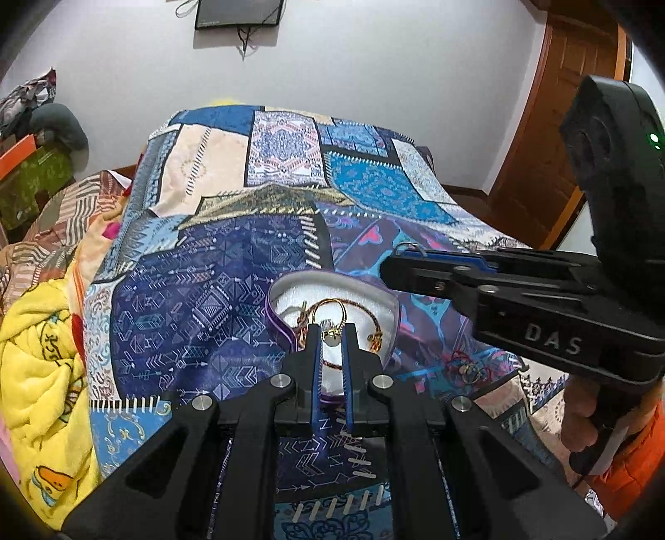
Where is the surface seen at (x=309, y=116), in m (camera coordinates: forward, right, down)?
(0.641, -0.069, -0.436)

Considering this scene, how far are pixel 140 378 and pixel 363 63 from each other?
1.524 meters

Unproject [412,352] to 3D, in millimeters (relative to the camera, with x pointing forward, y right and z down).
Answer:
(201, 66, 71)

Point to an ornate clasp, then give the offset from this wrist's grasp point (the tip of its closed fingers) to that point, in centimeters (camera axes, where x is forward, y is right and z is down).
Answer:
[376,338], offset (4.8, 3.1, 1.7)

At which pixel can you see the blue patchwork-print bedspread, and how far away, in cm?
(233, 266), 19.8 cm

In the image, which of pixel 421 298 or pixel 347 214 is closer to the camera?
pixel 421 298

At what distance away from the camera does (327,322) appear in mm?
181

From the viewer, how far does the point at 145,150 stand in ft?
1.307

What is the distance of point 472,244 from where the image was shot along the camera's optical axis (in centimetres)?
33.8

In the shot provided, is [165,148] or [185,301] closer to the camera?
[185,301]

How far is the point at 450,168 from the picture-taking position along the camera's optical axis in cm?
173.4

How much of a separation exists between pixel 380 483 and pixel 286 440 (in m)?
0.067

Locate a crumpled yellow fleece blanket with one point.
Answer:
(41, 373)

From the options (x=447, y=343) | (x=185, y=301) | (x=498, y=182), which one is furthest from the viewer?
(x=498, y=182)

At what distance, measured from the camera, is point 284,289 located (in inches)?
7.27

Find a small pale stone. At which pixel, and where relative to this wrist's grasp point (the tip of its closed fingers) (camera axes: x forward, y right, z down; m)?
(332,340), offset (0.041, 0.000, 0.016)

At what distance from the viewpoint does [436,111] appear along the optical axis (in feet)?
4.442

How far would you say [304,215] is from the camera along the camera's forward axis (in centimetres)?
27.0

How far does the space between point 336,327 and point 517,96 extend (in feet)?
7.715

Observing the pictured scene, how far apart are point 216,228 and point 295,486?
8.91 inches

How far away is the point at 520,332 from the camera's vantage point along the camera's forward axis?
6.0 cm
